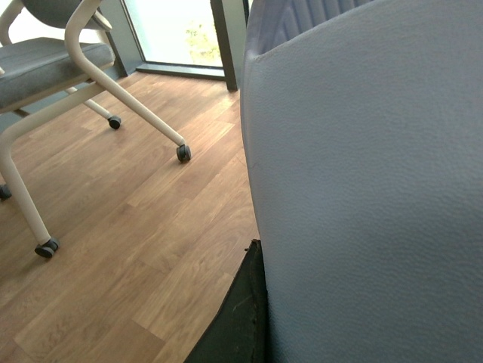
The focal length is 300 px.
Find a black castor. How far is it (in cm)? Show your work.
Pixel: (46, 249)
Edges: (41, 255), (53, 238)
Apparent size = sqrt((53 - 41)^2 + (255 - 238)^2) = 21 px
Actual size ≈ 5.4 cm
Depth = focal length * actual size / apparent size = 300 * 5.4 / 21 = 77.1 cm
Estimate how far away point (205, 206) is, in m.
0.872
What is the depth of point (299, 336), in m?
0.063
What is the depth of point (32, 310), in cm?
70.4
